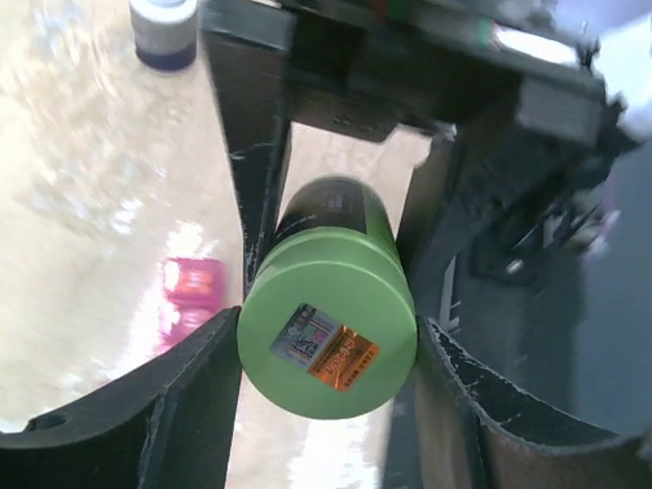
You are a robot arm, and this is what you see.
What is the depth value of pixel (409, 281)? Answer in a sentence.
The distance between the lens and pixel (409, 281) is 17.9 cm.
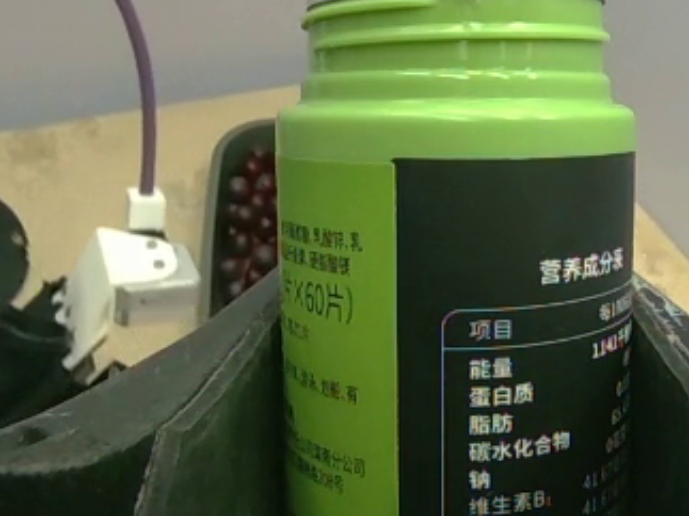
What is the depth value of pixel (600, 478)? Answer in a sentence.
The distance between the lens and pixel (600, 478) is 10.4 cm.
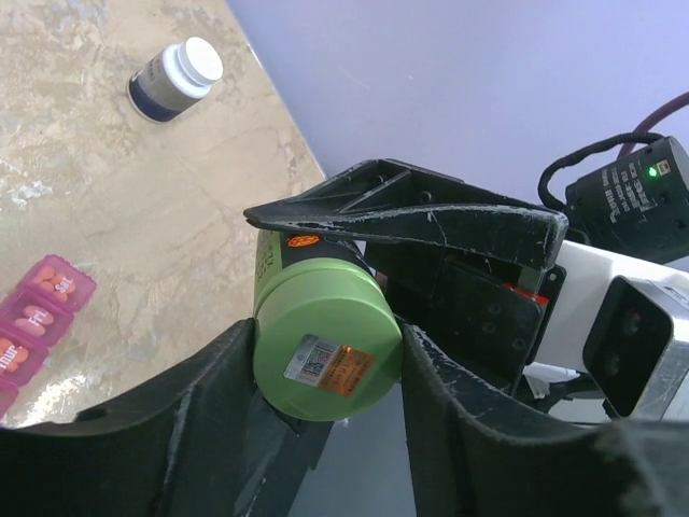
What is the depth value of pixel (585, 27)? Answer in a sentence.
The distance between the lens and pixel (585, 27) is 48.7 cm.
